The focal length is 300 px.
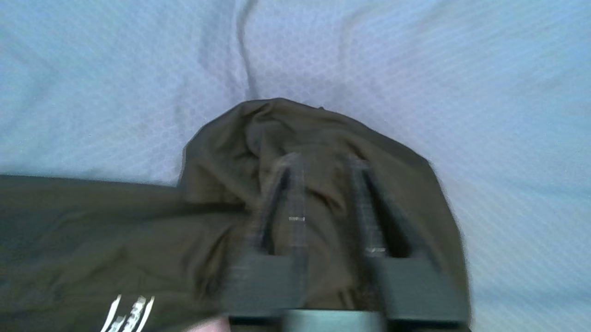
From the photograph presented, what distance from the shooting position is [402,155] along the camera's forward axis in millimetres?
237

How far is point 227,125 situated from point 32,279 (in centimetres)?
18.6

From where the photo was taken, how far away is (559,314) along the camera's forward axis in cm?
26.0

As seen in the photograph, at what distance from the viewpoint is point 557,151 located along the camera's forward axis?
0.265m

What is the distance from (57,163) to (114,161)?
0.050 m

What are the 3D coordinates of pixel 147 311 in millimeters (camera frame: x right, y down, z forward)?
(-116, 112, 229)

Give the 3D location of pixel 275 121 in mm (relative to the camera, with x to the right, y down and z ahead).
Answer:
(-17, -36, 232)

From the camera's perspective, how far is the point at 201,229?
234 millimetres

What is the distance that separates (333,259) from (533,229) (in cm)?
19.1

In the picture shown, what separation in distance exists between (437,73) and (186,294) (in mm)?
287

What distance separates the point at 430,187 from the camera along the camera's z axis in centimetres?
23.6

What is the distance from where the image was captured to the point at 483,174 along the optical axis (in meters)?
0.261

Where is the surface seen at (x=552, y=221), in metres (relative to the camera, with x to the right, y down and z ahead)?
(0.226, 0.048, 0.262)

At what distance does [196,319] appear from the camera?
226mm

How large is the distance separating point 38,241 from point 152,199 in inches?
3.50

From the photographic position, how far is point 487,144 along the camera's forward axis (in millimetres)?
263

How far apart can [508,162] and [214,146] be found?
0.253 metres

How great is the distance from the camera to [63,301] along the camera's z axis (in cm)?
22.5
